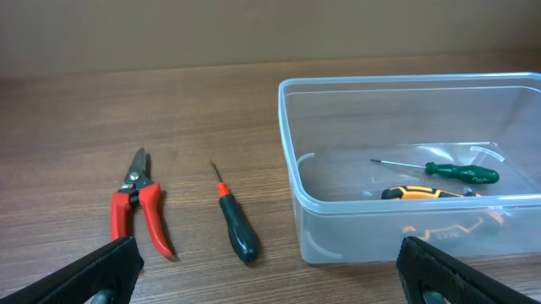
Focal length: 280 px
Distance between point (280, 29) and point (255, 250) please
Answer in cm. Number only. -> 46
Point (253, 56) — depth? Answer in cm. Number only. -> 59
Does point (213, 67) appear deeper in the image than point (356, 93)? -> yes
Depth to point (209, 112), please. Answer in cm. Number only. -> 44
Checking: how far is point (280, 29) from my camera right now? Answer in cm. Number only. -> 56
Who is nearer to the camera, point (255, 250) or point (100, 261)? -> point (100, 261)
